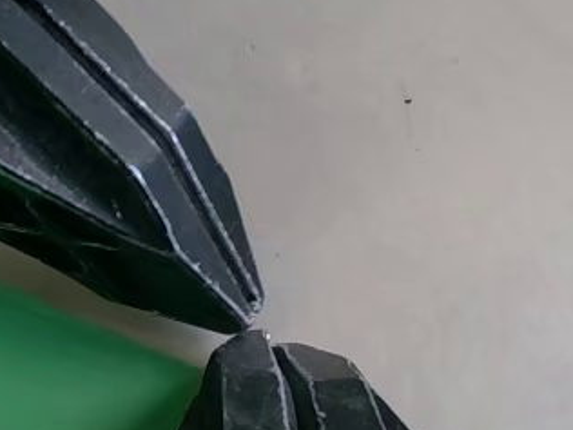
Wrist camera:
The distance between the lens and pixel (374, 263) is 4.9 inches.
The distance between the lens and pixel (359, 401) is 3.0 inches.
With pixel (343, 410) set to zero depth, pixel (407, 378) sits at 1.5 inches.
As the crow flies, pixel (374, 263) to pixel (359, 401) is 2.0 inches.
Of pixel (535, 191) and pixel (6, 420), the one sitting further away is pixel (535, 191).
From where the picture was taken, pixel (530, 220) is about 5.5 inches away.
